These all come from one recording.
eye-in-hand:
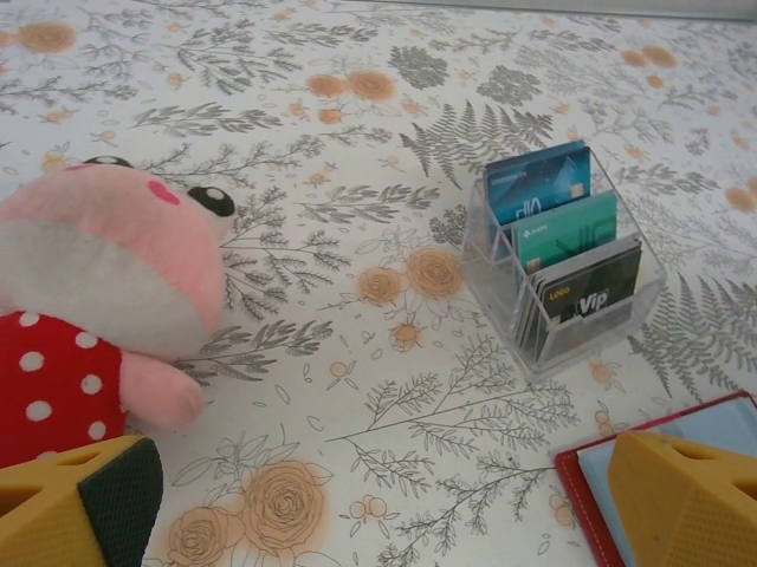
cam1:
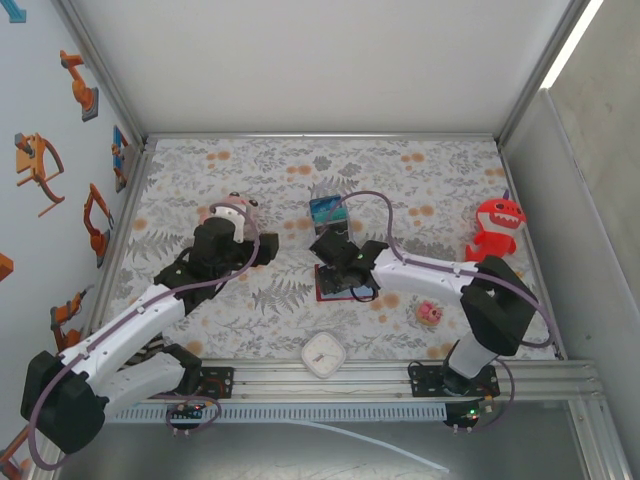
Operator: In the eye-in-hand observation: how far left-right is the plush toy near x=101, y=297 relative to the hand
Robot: left 12.0 cm
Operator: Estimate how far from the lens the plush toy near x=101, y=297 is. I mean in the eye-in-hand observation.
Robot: roughly 19.8 cm
